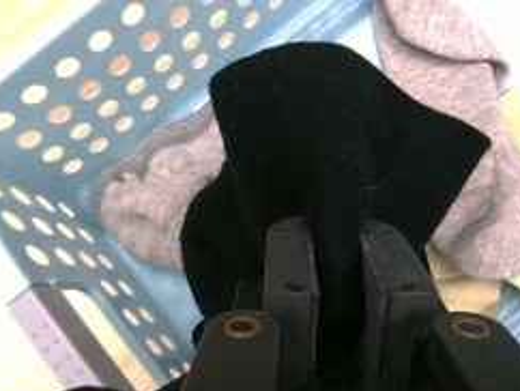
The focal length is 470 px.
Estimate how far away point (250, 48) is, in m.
0.228
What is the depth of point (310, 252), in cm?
9.9
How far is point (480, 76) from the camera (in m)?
0.211
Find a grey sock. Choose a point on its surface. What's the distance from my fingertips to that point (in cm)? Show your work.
Where the fingertips would meet: pixel (340, 266), depth ≈ 11.2 cm
Grey sock: pixel (149, 187), depth ≈ 20.6 cm
Ahead = object depth - fingertip depth = 20.6 - 11.2 = 9.4 cm
Right of the fingertips ≈ -7.6 cm
Down from the fingertips ≈ -3.3 cm
Distance = √(ahead² + right² + down²) = √(9.4² + (-7.6)² + (-3.3)²) = 12.5 cm
